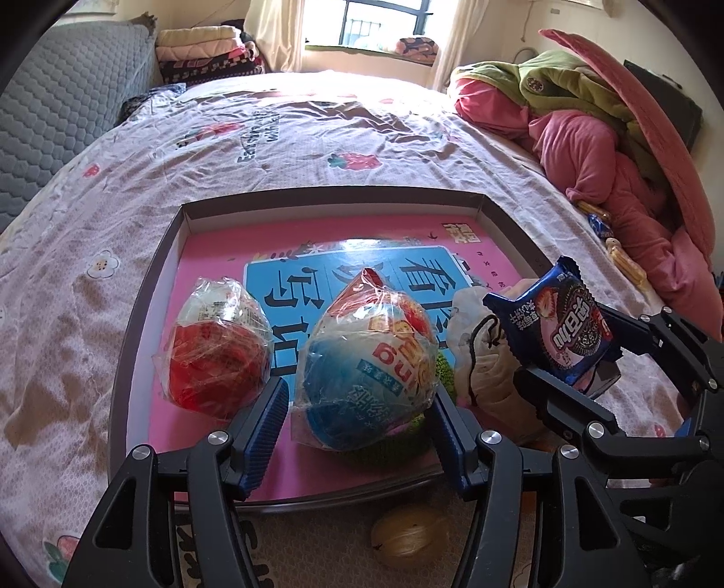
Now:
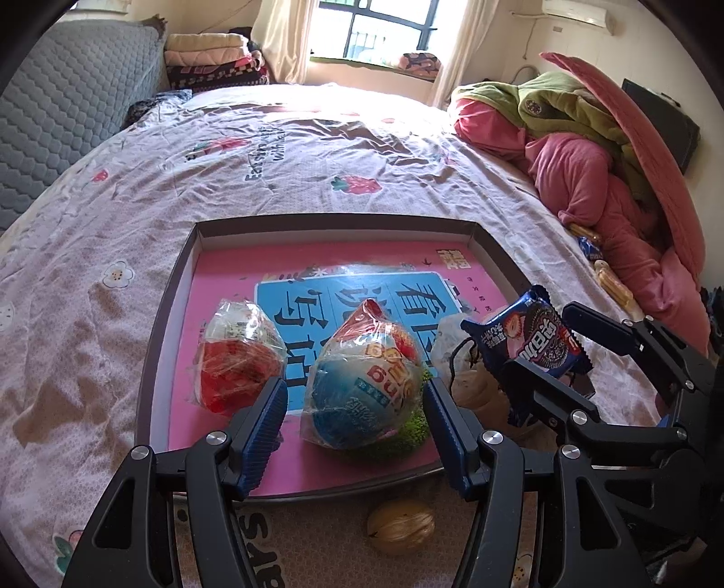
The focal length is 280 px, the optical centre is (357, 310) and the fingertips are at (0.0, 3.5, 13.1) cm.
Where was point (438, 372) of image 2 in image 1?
[455, 356]
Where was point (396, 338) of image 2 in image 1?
[404, 309]
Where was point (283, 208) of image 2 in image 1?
[276, 186]
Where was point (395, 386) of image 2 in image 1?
[409, 368]
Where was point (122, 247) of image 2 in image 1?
[109, 237]
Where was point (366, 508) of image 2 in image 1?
[371, 516]
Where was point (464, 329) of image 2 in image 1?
[488, 305]
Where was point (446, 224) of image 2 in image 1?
[453, 196]
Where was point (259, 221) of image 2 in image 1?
[249, 198]
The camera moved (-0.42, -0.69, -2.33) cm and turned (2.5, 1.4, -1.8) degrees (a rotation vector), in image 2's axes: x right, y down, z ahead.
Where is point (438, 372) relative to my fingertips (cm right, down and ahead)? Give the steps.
In image 1: (455, 356)
Lens distortion: small
With the camera's turn undone = (455, 356) rotated by (-2.5, -1.4, 1.8) degrees = (446, 371)
Parallax in x = 446 - 438 = 8 px, too small to triangulate
Depth ~ 14.8 cm
Right of the camera ~ 4.5 cm
Down from the camera ~ 3.4 cm
Offset = (right, down, depth) - fingertips = (4.5, 3.4, 14.8) - (0.0, 3.5, 13.1) = (4.5, -0.1, 1.7) cm
Between the fingers? no
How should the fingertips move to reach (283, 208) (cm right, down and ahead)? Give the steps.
In image 1: (276, 186)
Lens distortion: too large to triangulate
Depth ~ 30.2 cm
Right of the camera ~ -8.7 cm
Down from the camera ~ -11.9 cm
Offset = (right, down, depth) - fingertips = (-8.7, -11.9, 30.2) - (0.0, 3.5, 13.1) = (-8.7, -15.4, 17.1) cm
Between the fingers? no
